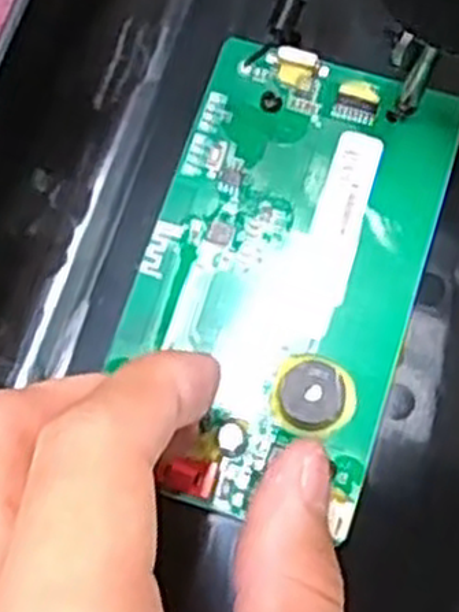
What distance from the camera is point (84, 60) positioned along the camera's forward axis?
0.237 m

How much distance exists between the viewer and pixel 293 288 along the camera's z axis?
0.703 feet

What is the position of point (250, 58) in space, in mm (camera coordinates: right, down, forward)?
(5, -59, 231)

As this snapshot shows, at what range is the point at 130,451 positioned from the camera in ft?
0.474

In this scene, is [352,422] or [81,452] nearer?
[81,452]

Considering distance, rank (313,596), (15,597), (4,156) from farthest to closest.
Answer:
(4,156)
(313,596)
(15,597)

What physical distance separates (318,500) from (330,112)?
3.91 inches

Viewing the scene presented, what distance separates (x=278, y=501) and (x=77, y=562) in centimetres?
4.6

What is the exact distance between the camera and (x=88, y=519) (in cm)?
13.1

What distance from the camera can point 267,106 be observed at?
22.8 centimetres

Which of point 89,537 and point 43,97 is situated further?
point 43,97

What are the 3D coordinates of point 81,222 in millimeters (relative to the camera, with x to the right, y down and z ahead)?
(-34, -19, 226)

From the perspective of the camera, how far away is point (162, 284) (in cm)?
21.6

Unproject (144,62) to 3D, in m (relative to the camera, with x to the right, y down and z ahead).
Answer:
(-0.021, -0.060, 0.238)

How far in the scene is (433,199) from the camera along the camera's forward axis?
0.218 m

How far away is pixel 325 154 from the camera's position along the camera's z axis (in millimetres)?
223

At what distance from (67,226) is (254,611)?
0.351 ft

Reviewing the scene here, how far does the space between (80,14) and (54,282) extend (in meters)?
0.069

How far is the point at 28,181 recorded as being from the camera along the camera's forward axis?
0.226m

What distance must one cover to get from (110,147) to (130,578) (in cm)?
13.0

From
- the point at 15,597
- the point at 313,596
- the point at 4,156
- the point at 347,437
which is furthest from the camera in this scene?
the point at 4,156

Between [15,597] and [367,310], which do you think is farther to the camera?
[367,310]

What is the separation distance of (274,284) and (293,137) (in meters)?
0.036
